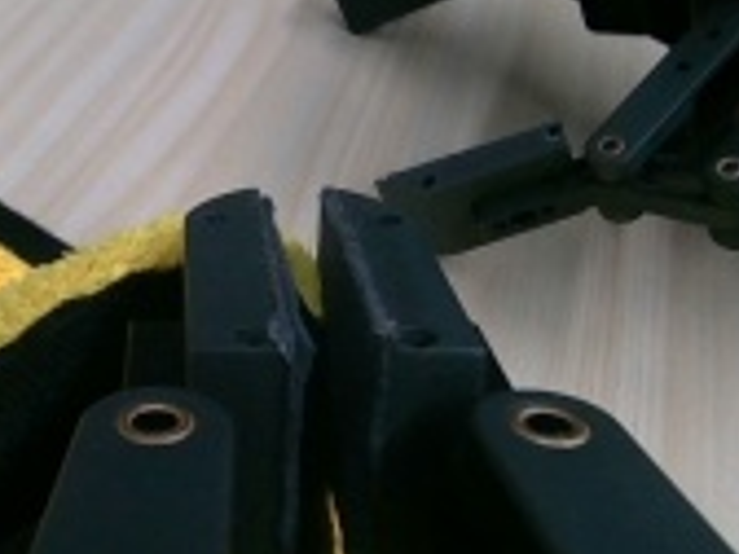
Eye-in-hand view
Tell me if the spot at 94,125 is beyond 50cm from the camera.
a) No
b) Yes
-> a)
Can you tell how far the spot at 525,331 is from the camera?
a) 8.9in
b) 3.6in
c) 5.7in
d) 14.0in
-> a)
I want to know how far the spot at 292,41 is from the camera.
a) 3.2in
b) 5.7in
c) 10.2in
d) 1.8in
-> c)
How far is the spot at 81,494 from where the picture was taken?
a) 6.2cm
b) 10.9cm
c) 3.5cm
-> a)
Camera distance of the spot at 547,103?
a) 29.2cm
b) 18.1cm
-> a)
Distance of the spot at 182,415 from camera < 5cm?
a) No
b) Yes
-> a)
